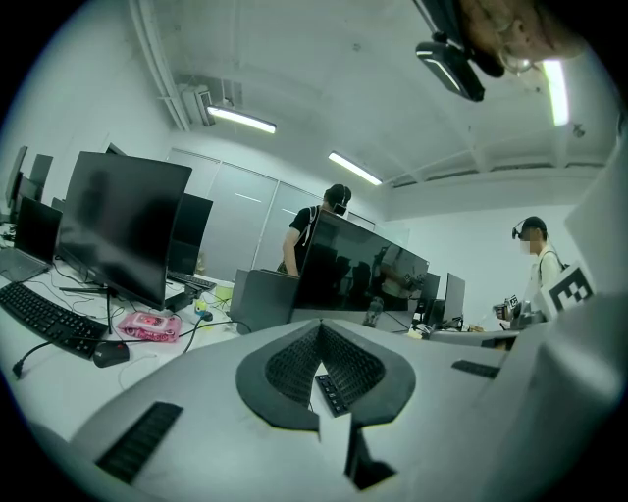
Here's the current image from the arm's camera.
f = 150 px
> What's the length of the vector from the spot at pixel [196, 163] to the spot at pixel [338, 238]? Report lengths in m.
approximately 3.45 m
> What's the range from the camera to the spot at pixel [196, 163]? Report lengths in m.
approximately 2.20 m
> how much further back is the spot at pixel [381, 170] compared to the spot at pixel [410, 312]
Report lengths in m.
approximately 2.63 m
